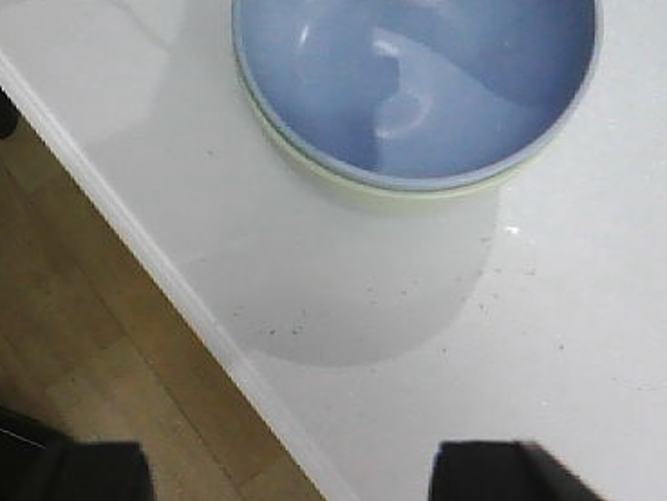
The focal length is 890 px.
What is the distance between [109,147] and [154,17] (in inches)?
2.77

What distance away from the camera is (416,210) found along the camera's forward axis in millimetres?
387

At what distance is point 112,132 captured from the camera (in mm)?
390

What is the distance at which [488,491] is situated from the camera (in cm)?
9.9

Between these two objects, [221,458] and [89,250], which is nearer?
[221,458]

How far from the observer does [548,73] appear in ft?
1.171

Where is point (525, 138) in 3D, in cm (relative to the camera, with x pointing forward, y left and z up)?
(34.0, -7.1, 4.2)

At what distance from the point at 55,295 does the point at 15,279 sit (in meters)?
0.060

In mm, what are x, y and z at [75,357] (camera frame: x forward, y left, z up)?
(1147, 339, -140)

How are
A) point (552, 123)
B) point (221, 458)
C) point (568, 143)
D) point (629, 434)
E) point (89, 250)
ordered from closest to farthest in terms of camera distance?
point (552, 123) < point (629, 434) < point (568, 143) < point (221, 458) < point (89, 250)

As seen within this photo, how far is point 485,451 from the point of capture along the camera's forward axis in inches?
4.18

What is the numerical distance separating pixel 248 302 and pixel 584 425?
0.143 m

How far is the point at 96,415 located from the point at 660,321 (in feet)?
2.894

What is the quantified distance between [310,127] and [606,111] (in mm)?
140

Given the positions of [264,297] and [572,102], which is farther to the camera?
[264,297]

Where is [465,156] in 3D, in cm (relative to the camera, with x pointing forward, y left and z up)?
(36.5, -5.3, 3.8)

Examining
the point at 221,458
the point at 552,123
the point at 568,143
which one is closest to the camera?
the point at 552,123

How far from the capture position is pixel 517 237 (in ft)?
1.271

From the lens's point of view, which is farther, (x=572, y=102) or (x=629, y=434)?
(x=629, y=434)

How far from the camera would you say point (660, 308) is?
1.250 feet

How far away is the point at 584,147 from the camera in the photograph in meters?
0.406

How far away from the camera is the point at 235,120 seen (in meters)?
0.398
